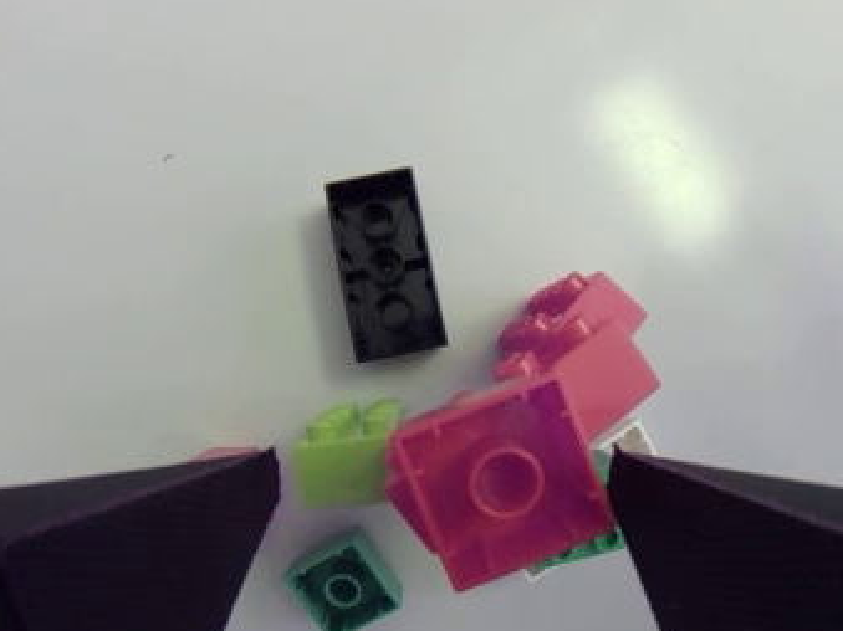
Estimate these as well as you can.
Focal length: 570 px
If motion from the red brick located at (503, 483)'s position to the light green brick located at (341, 450)'s position continued one more equal step, would it end up to the left or right of the light green brick located at (341, 450)?
Options: left | right
-> left
If the aim is to nudge the red brick located at (503, 483) so it ends up nearer the light green brick located at (341, 450), should the gripper contact the red brick located at (503, 483) on its left or right side from the camera's perspective?
Options: right | left
-> right
When a scanner sweeps this picture from top to bottom, does it reach the black brick located at (386, 267) later than the light green brick located at (341, 450)?
Options: yes | no
-> no
